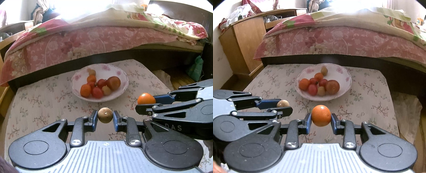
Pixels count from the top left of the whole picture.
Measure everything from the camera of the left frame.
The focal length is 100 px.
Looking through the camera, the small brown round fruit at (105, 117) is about 14.3 centimeters away.
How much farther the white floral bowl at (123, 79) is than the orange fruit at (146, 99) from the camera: 15.2 centimeters.
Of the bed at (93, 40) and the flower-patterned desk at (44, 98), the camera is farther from the bed.
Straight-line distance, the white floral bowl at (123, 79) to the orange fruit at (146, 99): 16.0 centimeters.
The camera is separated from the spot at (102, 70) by 37.2 centimeters.
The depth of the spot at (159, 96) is 16.4 centimeters.
